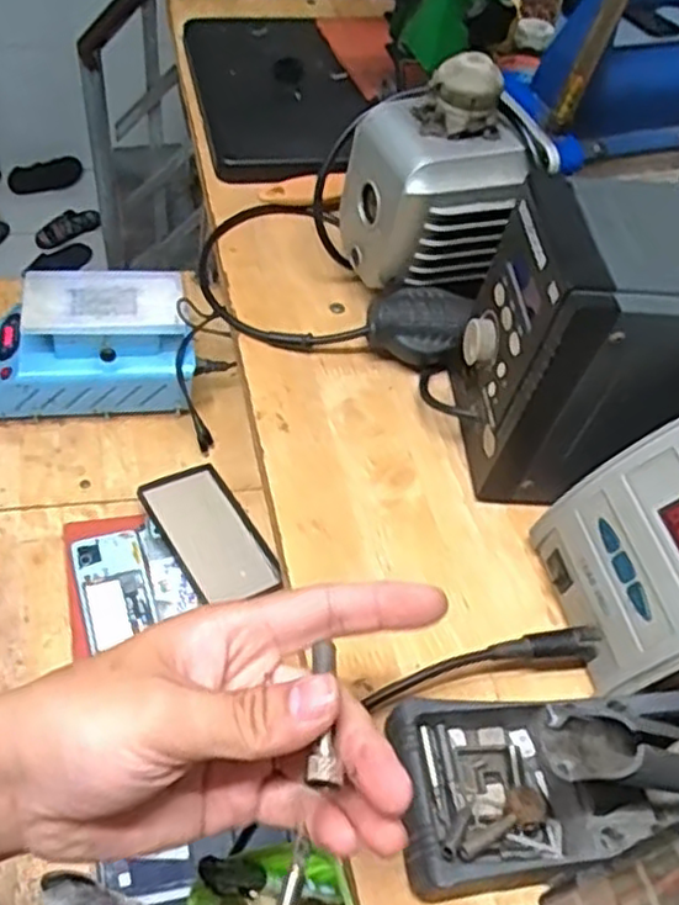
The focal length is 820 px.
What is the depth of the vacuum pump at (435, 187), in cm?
52.6
